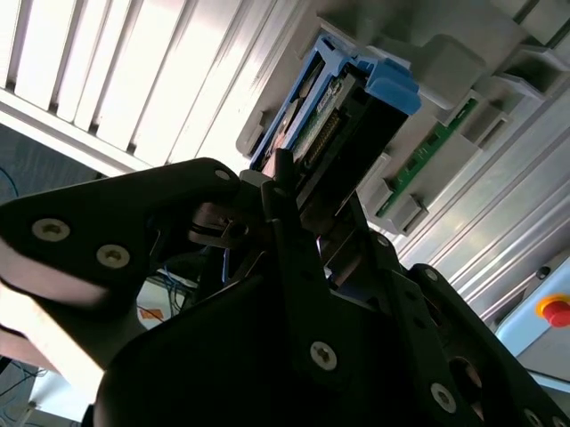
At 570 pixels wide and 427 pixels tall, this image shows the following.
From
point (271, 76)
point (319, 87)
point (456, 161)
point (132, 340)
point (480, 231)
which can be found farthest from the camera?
point (480, 231)

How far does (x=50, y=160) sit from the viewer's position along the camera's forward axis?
49.76 inches

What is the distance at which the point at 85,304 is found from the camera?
66 millimetres

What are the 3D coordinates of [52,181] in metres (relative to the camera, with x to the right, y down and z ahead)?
(-0.871, -0.111, 1.310)

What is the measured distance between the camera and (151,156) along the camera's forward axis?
1.186 ft

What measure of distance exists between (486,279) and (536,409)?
0.395 meters

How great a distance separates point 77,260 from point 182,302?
4.652 ft

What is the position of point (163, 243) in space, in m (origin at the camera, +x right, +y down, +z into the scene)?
(-0.034, 0.009, 0.098)

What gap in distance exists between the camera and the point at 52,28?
0.302 meters

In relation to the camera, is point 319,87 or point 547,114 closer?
point 319,87

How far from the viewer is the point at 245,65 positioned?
313 mm

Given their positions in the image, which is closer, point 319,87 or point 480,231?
point 319,87

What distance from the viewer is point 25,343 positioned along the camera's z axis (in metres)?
0.078

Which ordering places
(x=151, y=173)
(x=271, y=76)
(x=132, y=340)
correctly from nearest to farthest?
(x=132, y=340)
(x=151, y=173)
(x=271, y=76)

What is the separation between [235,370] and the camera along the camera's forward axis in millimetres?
64

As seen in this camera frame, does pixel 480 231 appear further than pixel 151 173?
Yes

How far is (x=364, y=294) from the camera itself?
109 mm

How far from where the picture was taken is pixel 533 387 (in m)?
0.089

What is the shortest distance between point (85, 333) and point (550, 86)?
0.349 m

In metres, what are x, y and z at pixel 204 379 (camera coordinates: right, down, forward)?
(-0.014, 0.029, 0.060)

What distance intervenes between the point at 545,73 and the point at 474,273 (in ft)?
0.776

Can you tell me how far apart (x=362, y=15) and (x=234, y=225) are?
25.4cm

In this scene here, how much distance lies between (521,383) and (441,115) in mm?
272
